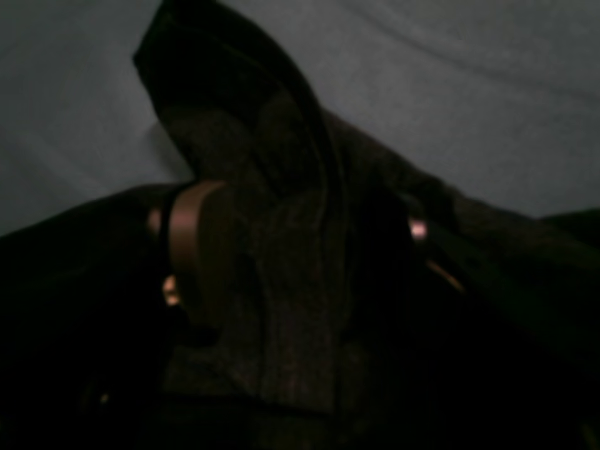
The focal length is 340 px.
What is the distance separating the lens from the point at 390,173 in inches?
4.36

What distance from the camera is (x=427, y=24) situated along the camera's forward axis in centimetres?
11.9

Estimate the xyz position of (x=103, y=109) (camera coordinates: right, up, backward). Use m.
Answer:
(-0.111, 0.065, -0.192)

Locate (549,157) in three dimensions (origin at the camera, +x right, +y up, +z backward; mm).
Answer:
(74, 20, -101)

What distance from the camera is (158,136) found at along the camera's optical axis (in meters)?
0.17

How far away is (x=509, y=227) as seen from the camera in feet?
0.32

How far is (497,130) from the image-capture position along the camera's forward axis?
0.11m

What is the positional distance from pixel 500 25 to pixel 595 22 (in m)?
0.03

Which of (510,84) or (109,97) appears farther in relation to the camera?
(109,97)

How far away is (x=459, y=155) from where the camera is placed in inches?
4.40

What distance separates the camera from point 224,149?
126 mm

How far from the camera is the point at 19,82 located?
236 millimetres

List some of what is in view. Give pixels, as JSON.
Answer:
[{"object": "T-shirt", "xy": [283, 263]}]

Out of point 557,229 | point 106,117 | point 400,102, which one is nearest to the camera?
point 557,229

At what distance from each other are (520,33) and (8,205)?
0.978ft

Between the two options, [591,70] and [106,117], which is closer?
[591,70]

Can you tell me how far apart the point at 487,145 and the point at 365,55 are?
0.181ft

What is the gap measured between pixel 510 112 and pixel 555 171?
0.073ft
